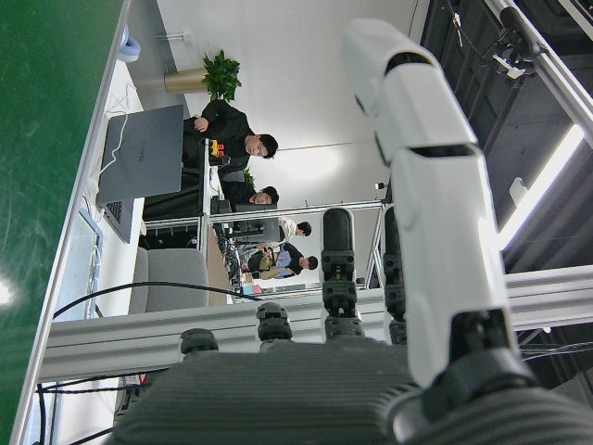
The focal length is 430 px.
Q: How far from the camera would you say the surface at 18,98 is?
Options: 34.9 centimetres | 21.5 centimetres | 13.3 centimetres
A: 34.9 centimetres
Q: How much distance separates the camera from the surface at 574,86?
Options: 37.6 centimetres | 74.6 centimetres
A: 74.6 centimetres
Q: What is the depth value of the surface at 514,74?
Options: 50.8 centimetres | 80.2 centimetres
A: 80.2 centimetres
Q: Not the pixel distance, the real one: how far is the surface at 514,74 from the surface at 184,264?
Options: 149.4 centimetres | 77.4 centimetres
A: 149.4 centimetres
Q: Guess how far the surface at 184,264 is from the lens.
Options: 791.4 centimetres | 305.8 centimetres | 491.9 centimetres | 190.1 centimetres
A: 190.1 centimetres
